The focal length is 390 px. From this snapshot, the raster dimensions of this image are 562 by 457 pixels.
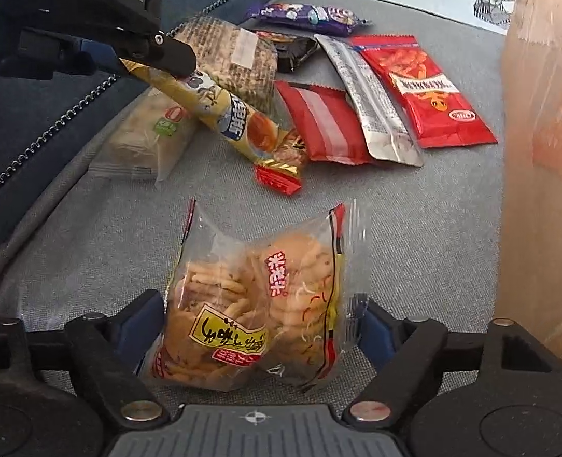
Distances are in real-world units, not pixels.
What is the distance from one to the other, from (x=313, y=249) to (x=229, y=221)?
0.321ft

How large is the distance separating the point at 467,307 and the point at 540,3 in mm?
180

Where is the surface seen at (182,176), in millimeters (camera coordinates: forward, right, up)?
(237, -62, 32)

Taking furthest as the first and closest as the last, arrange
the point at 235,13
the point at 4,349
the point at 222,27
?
the point at 235,13 → the point at 222,27 → the point at 4,349

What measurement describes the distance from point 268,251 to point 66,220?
167 millimetres

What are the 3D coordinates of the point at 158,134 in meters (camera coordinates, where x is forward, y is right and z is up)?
(0.226, -0.075, 0.058)

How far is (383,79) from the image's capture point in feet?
0.917

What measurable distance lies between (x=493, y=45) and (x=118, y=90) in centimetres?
35.3

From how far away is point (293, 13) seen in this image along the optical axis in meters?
0.328

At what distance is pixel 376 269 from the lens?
19.2cm

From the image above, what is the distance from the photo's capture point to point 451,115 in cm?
24.9

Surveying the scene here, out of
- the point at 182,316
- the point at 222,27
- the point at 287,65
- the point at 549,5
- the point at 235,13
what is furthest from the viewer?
the point at 235,13

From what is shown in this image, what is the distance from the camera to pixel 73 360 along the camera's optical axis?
75 millimetres

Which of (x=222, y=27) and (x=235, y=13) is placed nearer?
(x=222, y=27)

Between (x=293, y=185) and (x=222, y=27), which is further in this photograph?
(x=222, y=27)

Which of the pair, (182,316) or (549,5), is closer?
(182,316)

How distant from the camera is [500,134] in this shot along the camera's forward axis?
24.4 cm

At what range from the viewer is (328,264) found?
12.3 centimetres

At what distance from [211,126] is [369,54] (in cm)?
16.3

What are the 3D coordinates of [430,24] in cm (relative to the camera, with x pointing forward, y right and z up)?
(33.9, 15.8, 20.8)

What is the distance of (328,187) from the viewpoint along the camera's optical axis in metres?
0.226

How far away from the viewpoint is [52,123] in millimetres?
224

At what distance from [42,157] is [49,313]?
0.107 m
